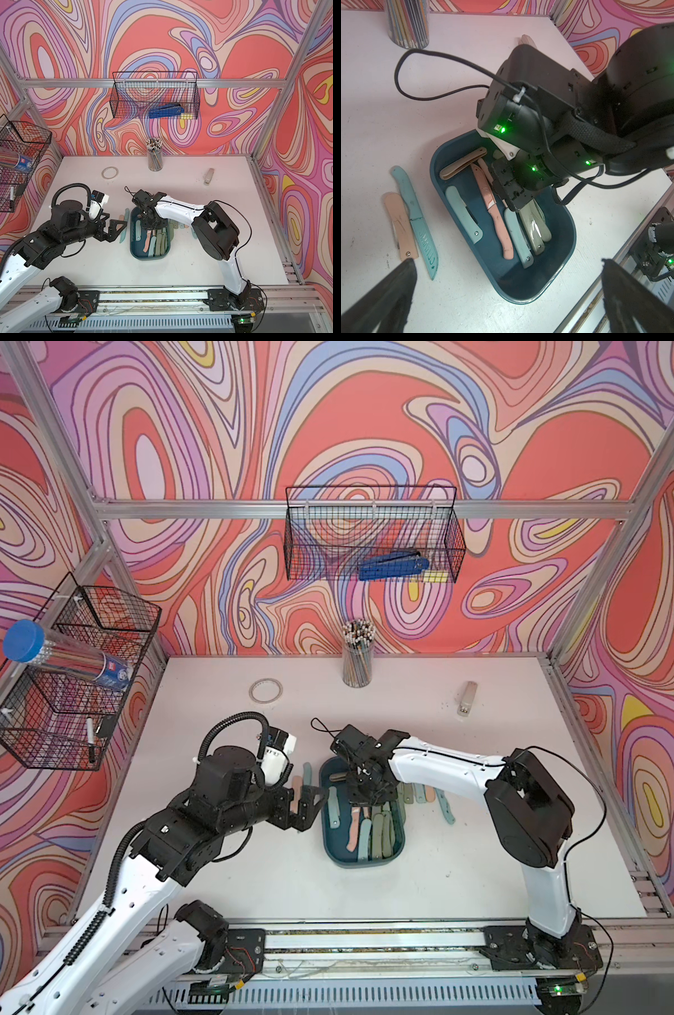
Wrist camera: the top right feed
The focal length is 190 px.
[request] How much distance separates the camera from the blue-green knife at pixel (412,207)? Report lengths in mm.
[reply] Its depth is about 279 millimeters.
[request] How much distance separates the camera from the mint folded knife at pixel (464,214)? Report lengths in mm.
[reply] Its depth is about 300 millimeters.
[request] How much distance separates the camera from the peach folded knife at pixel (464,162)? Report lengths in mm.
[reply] Its depth is about 326 millimeters.
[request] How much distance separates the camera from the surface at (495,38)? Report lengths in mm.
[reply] Its depth is about 539 millimeters.
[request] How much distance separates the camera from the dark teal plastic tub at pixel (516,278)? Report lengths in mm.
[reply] Its depth is about 293 millimeters.
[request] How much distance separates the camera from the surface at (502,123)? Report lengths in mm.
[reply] Its depth is about 143 millimeters.
